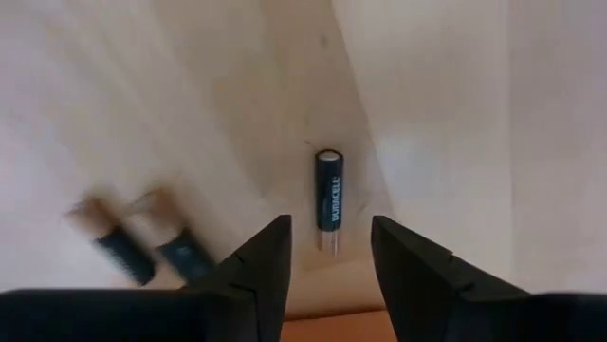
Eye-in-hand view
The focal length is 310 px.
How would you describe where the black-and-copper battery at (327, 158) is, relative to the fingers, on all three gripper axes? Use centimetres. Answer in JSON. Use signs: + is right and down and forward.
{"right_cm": -0.3, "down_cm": -2.2, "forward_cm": 0.7}

